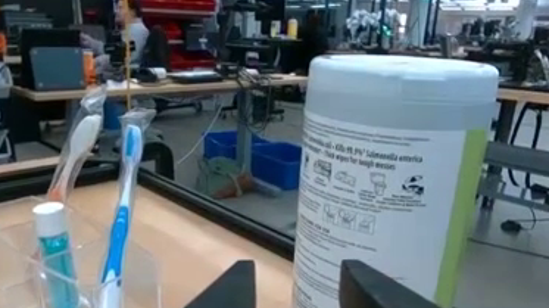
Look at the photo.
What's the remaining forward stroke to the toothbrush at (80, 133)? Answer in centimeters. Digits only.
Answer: 23.7
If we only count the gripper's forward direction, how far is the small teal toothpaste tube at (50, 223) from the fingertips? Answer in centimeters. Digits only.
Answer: 21.1
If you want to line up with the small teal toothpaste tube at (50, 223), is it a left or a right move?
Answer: left
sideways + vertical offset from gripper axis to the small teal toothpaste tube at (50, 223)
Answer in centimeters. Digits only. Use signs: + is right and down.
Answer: -15.2, 8.0
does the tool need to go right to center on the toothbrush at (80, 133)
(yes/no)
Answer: no
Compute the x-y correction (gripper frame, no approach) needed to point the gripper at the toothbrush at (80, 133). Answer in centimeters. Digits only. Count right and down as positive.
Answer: -13.2, 2.1
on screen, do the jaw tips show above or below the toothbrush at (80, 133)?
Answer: below
